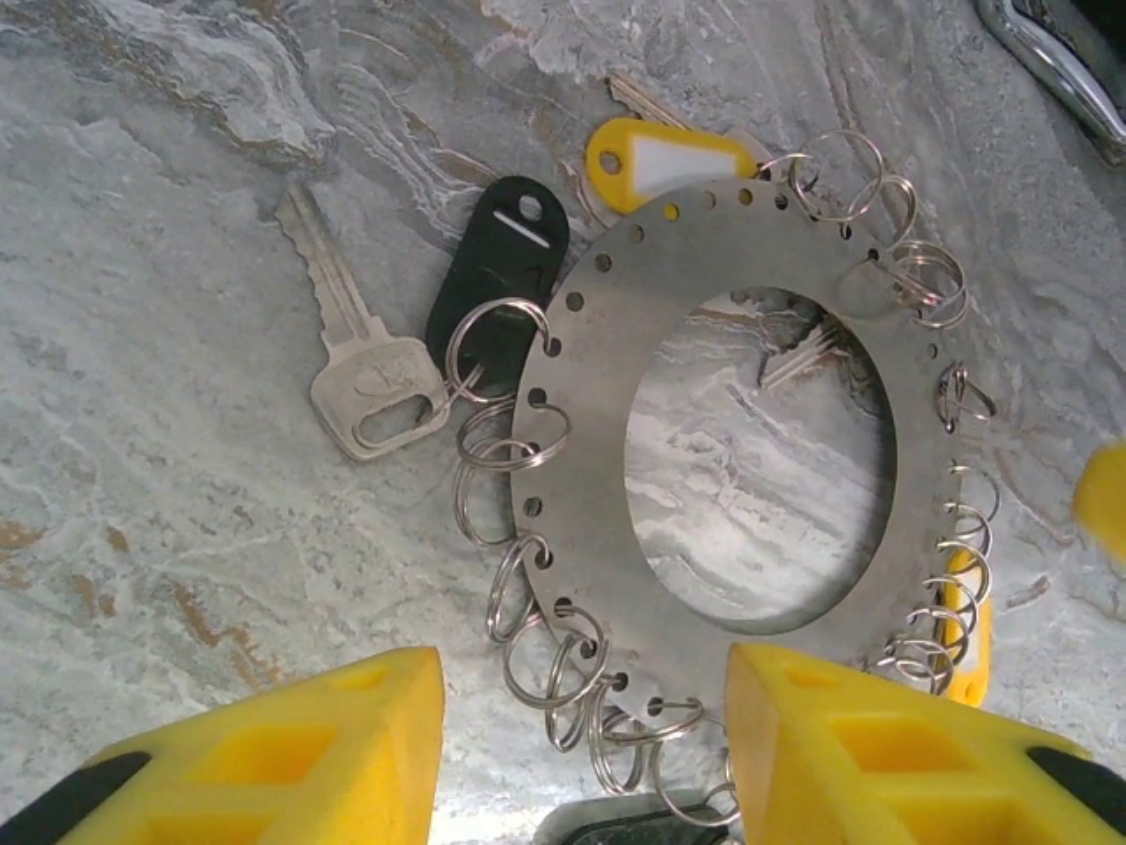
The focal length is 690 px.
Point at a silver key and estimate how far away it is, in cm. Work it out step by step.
Pixel: (373, 370)
Edges: (282, 201), (403, 444)
Size in the image = sqrt((403 - 282)^2 + (444 - 201)^2) = 271 px
Actual size ≈ 5.1 cm
Distance = focal length * actual size / size in the image = 690 * 5.1 / 271 = 13.0 cm
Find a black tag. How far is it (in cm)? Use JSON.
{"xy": [511, 254], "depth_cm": 14.7}
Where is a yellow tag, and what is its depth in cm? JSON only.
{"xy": [639, 159], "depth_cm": 16.3}
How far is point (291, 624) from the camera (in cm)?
12.7
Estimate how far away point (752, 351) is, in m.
0.179
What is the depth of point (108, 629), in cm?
11.4
